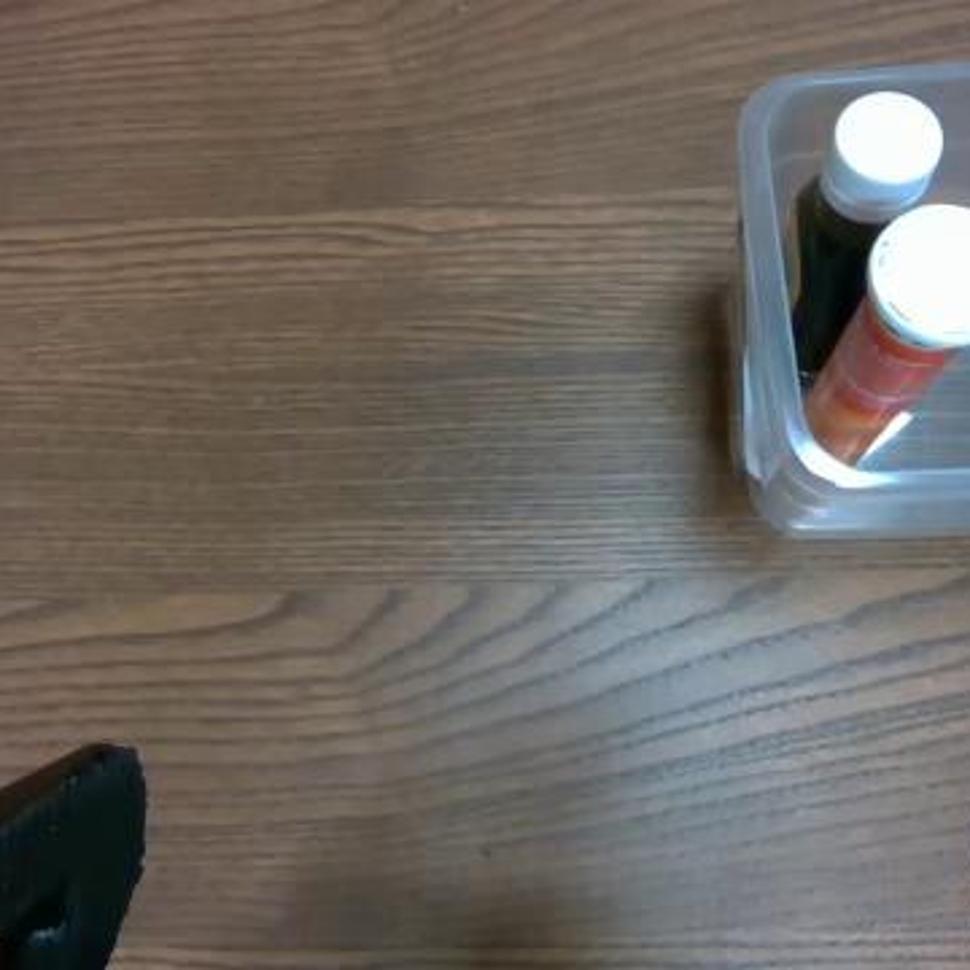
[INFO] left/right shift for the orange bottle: right by 0.087 m
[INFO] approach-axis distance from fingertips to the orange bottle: 0.125 m
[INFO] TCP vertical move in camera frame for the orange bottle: up
